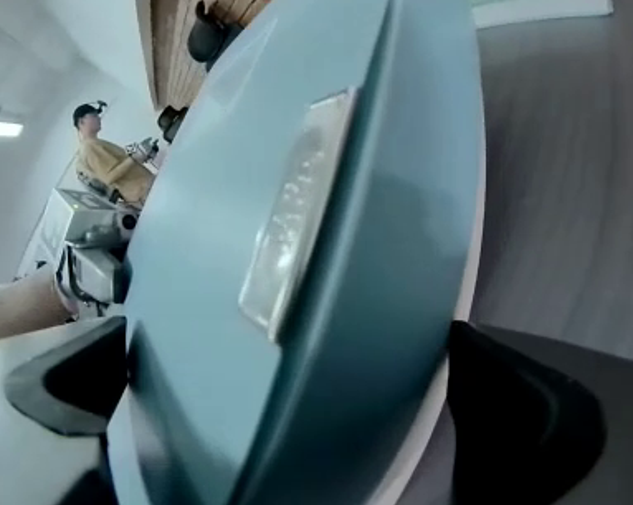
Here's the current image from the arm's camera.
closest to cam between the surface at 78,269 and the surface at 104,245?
Looks like the surface at 78,269.
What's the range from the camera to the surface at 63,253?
It's about 15.7 cm away.
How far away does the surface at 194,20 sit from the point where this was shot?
74.6 cm from the camera.
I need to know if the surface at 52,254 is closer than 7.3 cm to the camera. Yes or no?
No
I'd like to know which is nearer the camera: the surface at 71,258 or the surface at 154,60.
The surface at 71,258 sits closer.
